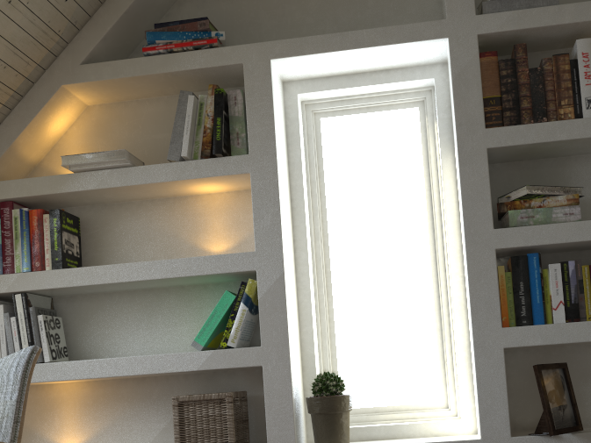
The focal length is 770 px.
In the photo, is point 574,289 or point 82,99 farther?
point 82,99

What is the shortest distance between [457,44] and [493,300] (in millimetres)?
857

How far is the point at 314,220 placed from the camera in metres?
2.90

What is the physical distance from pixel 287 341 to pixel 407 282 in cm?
58

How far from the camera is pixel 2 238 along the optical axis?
2827 mm

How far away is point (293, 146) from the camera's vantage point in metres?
2.88

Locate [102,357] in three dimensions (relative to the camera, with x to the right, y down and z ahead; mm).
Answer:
(-713, 502, 2860)

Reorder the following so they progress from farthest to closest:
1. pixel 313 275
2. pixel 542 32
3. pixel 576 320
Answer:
pixel 313 275 → pixel 542 32 → pixel 576 320

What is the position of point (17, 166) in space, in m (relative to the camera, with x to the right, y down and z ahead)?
(-1.02, -0.19, 2.96)

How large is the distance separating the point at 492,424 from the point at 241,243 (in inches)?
43.4

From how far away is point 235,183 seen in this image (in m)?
2.80

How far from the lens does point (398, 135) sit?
9.77 ft

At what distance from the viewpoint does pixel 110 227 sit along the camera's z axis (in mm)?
2950

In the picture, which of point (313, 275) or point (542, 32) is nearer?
point (542, 32)

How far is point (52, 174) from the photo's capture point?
119 inches

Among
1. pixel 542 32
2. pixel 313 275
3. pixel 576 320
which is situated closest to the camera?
pixel 576 320

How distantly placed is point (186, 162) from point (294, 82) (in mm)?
518

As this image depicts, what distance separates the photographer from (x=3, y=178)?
2947 mm

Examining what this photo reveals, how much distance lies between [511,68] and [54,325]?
1815 mm

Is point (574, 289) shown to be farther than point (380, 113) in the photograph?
No

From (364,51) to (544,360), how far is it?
3.99ft

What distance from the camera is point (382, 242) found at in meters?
2.91

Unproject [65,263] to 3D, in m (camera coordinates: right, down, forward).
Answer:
(-0.81, 0.15, 2.79)
